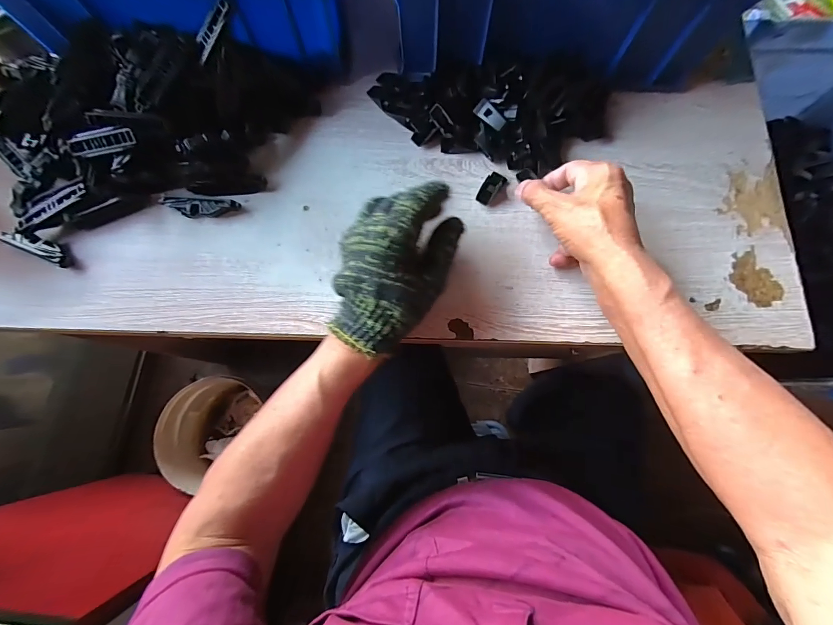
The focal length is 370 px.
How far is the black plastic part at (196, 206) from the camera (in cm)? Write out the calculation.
Edges: (160, 203), (241, 204)
Actual size: about 8.5 cm
Apparent size = sqrt((241 - 160)^2 + (204 - 203)^2) = 81 px
Distance = focal length * actual size / apparent size = 370 * 8.5 / 81 = 38.8 cm
